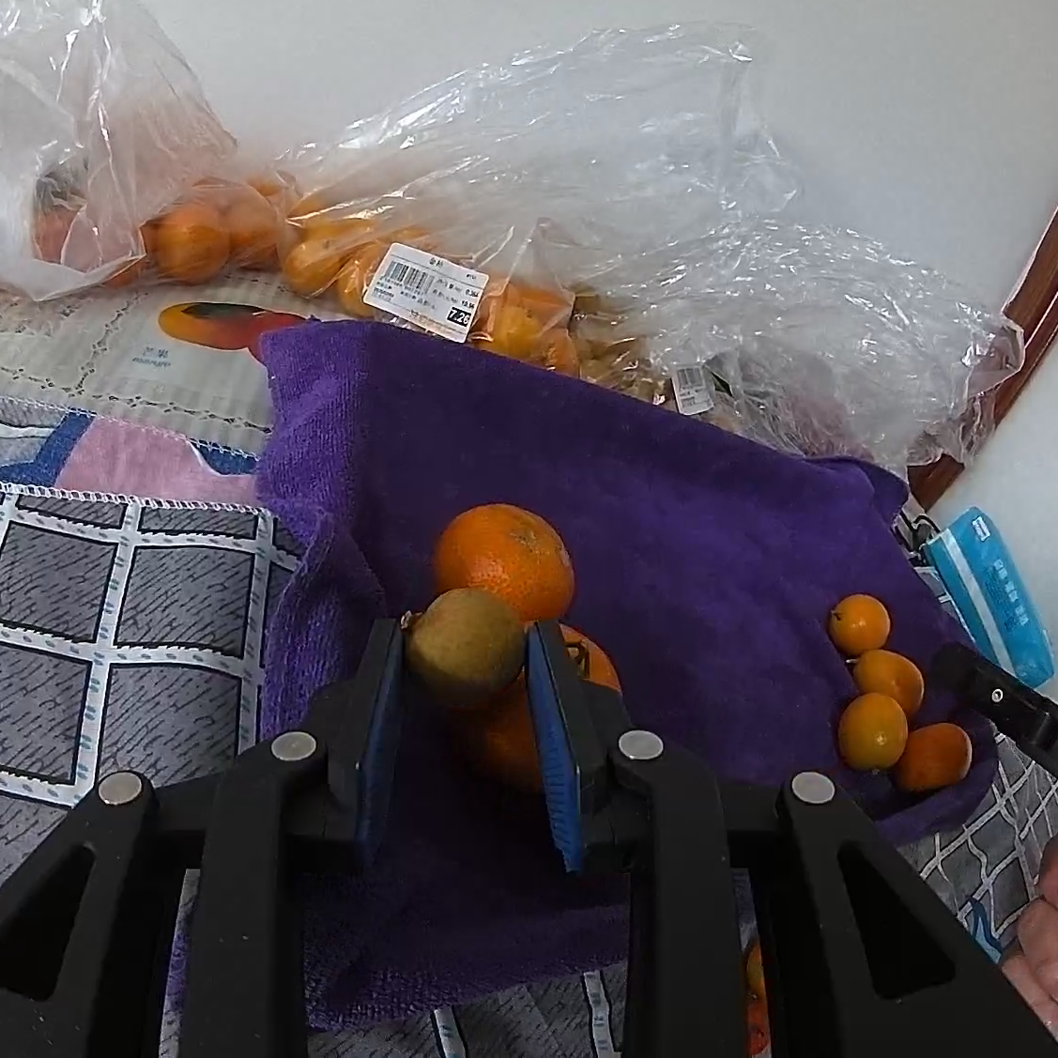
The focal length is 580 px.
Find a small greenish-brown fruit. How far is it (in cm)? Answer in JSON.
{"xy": [466, 651], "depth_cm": 11.0}
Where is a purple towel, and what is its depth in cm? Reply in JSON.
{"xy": [663, 514], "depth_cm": 25.3}
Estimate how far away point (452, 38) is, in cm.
26.2
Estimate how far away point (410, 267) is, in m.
0.271
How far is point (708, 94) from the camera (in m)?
0.223
